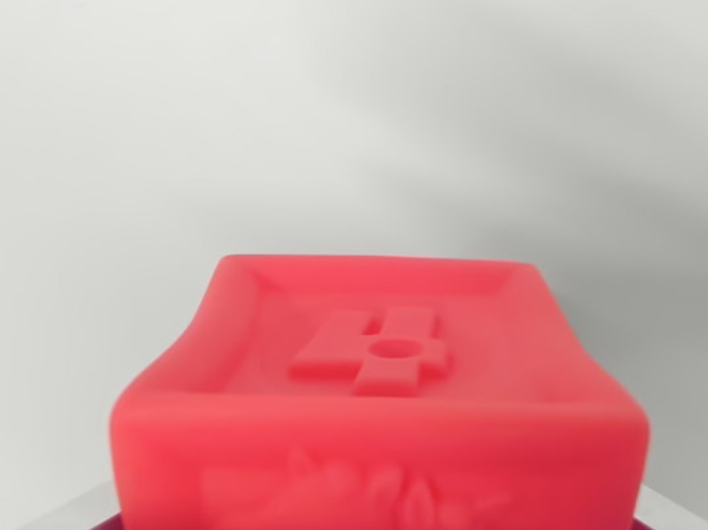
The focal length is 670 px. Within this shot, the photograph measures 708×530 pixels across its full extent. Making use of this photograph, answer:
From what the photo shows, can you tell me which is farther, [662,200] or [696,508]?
[696,508]

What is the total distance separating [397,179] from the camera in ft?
0.83

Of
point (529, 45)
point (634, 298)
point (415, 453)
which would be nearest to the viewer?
point (415, 453)

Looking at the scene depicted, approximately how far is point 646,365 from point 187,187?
194 mm

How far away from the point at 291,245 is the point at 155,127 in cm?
6.5

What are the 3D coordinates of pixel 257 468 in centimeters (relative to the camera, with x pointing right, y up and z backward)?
(-1.0, -2.1, -7.2)

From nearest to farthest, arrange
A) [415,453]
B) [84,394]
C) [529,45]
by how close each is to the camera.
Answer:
[415,453], [529,45], [84,394]

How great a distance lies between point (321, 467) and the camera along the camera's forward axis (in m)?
0.07

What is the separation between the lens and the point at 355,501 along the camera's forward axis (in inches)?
2.83

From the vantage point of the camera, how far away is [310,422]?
0.226 ft

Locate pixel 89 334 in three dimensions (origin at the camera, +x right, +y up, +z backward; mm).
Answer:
(-105, -28, -275)

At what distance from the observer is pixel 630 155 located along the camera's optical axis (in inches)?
9.65

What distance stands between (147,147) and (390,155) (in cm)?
9.0

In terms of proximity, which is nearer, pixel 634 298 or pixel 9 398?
pixel 634 298

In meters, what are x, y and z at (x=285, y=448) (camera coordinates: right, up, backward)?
(-0.007, -0.019, -0.070)

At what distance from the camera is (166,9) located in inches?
9.44

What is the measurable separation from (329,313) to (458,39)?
0.17m

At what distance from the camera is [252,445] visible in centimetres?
7.0

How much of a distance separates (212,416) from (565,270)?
213 millimetres

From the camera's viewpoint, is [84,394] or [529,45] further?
[84,394]

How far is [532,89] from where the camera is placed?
0.24 metres

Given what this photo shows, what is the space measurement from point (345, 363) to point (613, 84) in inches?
7.87

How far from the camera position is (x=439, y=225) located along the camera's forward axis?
25.6cm
